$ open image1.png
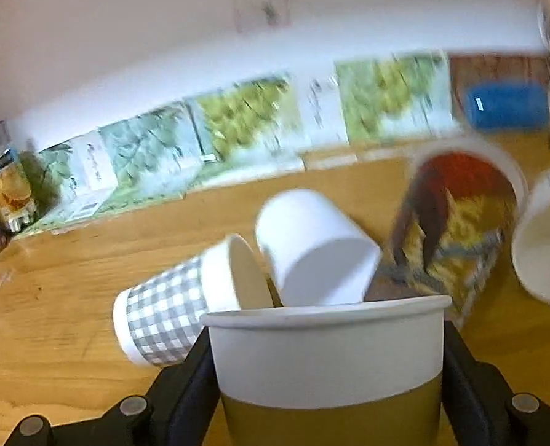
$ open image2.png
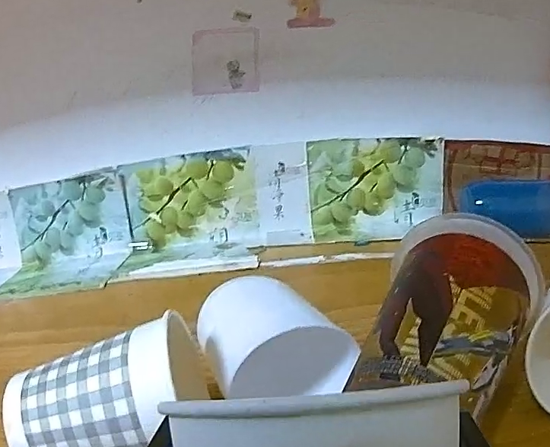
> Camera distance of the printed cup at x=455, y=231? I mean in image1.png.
17.8 cm
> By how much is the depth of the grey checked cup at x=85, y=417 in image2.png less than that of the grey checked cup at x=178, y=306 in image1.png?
3.4 cm
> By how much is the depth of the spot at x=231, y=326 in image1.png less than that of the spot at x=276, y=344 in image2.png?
11.2 cm
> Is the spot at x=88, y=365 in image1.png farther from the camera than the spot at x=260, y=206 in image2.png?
No
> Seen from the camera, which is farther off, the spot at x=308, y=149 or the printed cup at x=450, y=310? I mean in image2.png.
The spot at x=308, y=149
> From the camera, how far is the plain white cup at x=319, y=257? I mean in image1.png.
21.3 cm
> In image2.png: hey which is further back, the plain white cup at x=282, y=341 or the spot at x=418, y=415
The plain white cup at x=282, y=341
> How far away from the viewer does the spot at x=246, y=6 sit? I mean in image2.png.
47.6 cm
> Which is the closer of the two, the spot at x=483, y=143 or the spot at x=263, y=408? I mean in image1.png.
The spot at x=263, y=408
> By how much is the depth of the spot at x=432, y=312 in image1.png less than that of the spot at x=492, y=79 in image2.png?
41.1 cm
